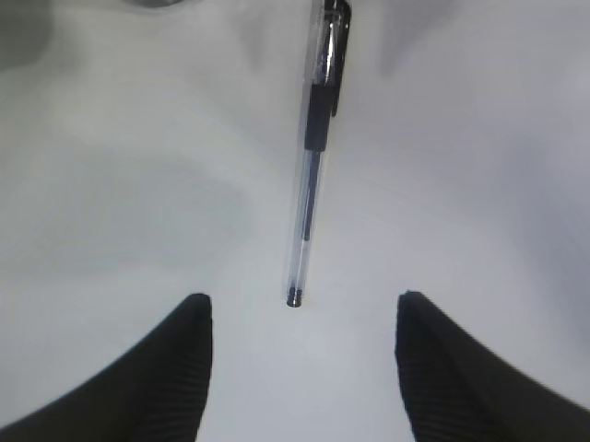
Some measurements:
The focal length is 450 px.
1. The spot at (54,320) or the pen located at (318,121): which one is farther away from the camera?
spot at (54,320)
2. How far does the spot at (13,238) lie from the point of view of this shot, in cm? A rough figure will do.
24
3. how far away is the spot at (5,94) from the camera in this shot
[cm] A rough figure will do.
22
